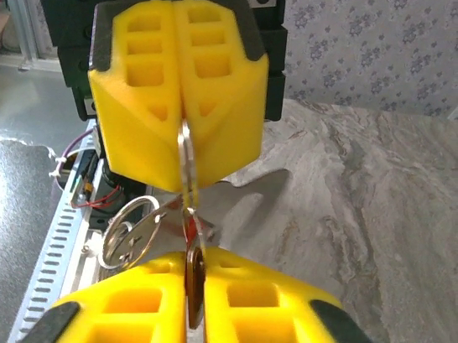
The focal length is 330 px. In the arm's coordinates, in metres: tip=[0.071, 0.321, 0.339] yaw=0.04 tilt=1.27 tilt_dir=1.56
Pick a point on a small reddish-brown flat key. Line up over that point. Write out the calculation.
Small reddish-brown flat key: pixel (192, 276)
Going straight down, the gripper lands: below the image
Offset right in the image ≈ -0.002 m
Offset up in the image ≈ -0.006 m (measured parallel to the ground, though from here the point appears above the landing spot)
Image right, in the arm's axes = (cos(yaw), sin(yaw)) = (cos(0.04), sin(0.04)) = (0.999, 0.040)
Image up, in the arm's axes = (-sin(yaw), cos(yaw)) = (-0.040, 0.999)
Move = offset right × image right + offset up × image up = -0.002 × (0.999, 0.040) + (-0.006) × (-0.040, 0.999) = (-0.002, -0.006) m
Target = tip + move = (0.071, 0.321) + (-0.002, -0.006) = (0.069, 0.315) m
Distance to move = √((-0.002)² + (-0.006)²) = 0.006 m
Lined up already (within 0.02 m)? 0.006 < 0.02, so yes
